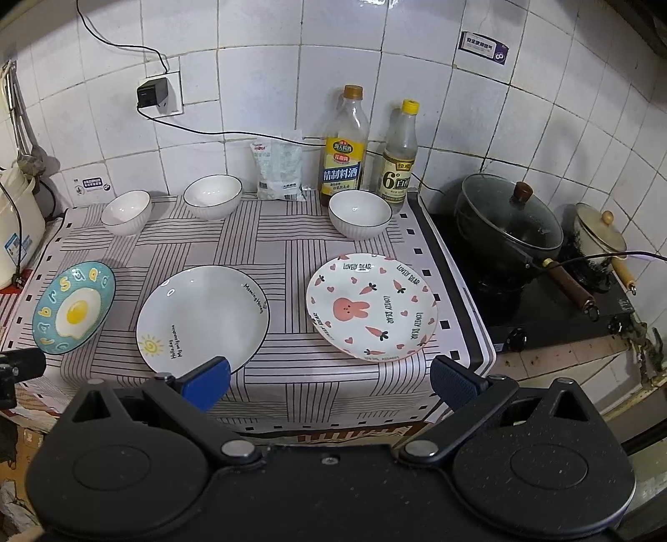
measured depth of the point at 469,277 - 60.6 centimetres.
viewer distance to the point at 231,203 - 55.6 centimetres.
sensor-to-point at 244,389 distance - 41.0 centimetres.
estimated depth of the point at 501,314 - 59.2 centimetres.
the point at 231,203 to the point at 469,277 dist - 50.0 centimetres.
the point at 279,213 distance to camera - 62.8 centimetres.
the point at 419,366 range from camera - 44.5 centimetres.
